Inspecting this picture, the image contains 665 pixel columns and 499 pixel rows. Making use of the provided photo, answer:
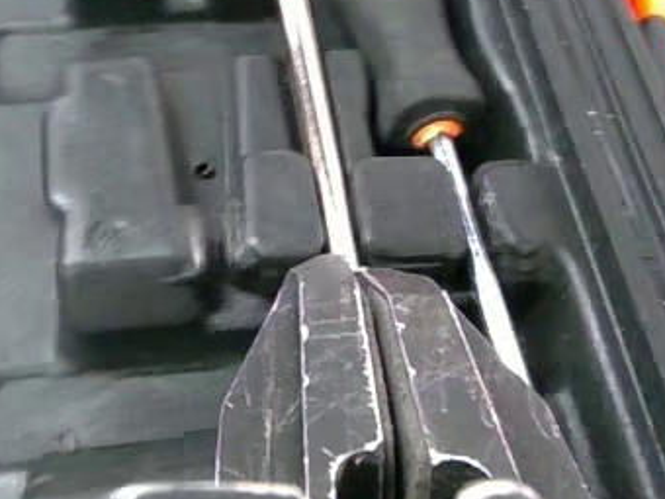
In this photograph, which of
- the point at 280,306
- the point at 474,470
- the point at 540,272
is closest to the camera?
the point at 474,470

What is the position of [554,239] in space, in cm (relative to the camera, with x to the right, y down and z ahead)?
(3.5, -0.2, 12.4)

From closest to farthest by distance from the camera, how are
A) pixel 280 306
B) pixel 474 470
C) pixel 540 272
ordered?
pixel 474 470
pixel 280 306
pixel 540 272

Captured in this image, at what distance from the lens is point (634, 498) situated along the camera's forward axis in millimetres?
108

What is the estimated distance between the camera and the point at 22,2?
6.00 inches

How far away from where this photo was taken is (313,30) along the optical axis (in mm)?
139

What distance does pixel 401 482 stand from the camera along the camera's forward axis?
66 millimetres

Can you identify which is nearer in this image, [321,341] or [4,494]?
[321,341]

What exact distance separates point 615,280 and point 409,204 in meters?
0.03

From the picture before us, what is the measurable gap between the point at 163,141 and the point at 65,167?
0.02 meters

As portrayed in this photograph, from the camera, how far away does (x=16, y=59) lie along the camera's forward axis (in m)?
0.15

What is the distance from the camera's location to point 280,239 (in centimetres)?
11.7

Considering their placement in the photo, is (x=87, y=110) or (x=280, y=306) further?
(x=87, y=110)

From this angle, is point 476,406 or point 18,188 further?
point 18,188

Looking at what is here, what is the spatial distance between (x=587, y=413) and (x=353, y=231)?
0.146 feet

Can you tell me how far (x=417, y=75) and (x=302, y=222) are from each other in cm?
3.7

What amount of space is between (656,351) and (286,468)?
0.07 metres

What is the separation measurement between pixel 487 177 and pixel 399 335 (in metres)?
0.06

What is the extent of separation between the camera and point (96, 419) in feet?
0.37

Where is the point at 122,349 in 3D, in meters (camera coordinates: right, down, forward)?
(-0.033, 0.015, 0.118)

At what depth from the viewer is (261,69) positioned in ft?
0.44

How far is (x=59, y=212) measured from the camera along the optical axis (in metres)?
0.12

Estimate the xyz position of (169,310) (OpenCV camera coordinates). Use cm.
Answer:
(-2.4, 0.9, 11.4)
